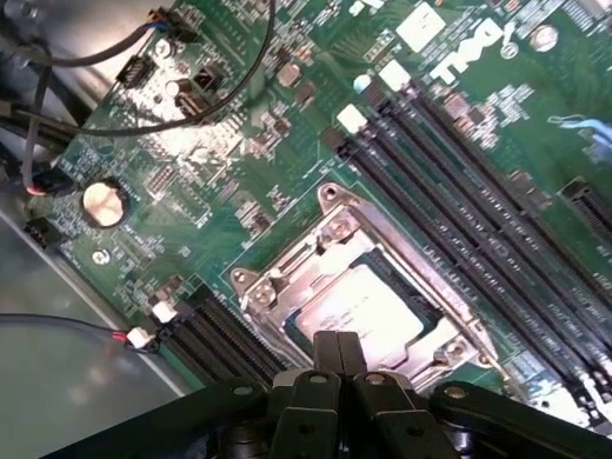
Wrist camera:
### Between the processor socket at column 354, row 298 and pixel column 419, row 25, which is at greater depth?
1. pixel column 419, row 25 2. the processor socket at column 354, row 298
2.

### i need the depth for pixel column 529, row 224
1. 30.6 cm 2. 5.5 cm 3. 17.3 cm 4. 9.8 cm
3.

### What distance separates the green motherboard at column 278, row 145 from the processor socket at column 354, row 298?
1. 7.0 cm 2. 12.5 cm
1.

### Tell me if the green motherboard at column 278, row 145 is beyond 10 cm from the camera.
1. Yes 2. No
1.

### From where the camera stands, is pixel column 411, row 414 or pixel column 72, row 2 closer?
1. pixel column 411, row 414 2. pixel column 72, row 2
1.

